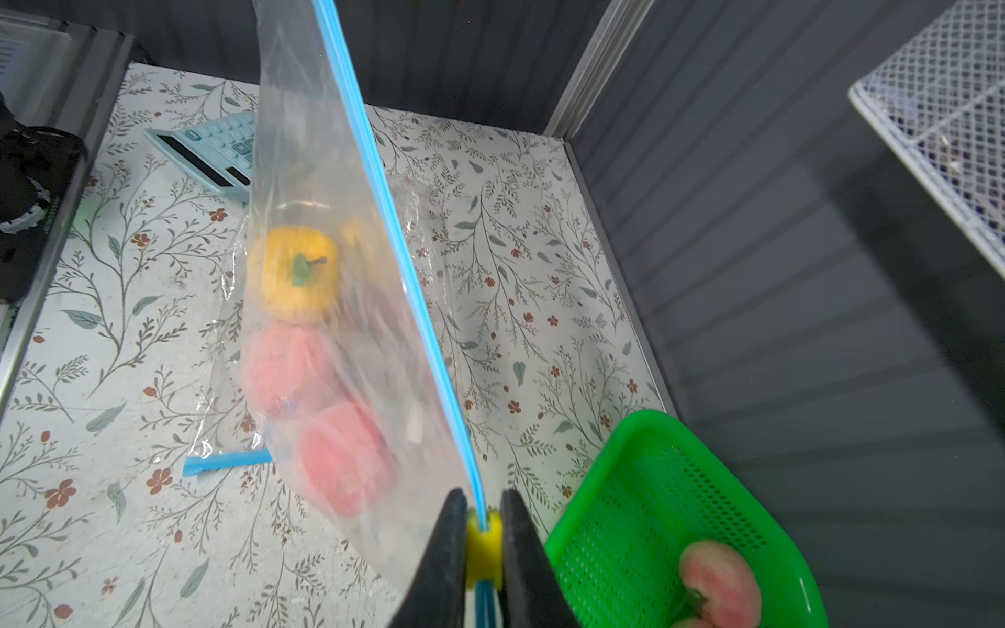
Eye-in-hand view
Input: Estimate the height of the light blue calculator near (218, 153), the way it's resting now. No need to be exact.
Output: 3 cm
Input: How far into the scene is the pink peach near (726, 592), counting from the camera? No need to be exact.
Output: 35 cm
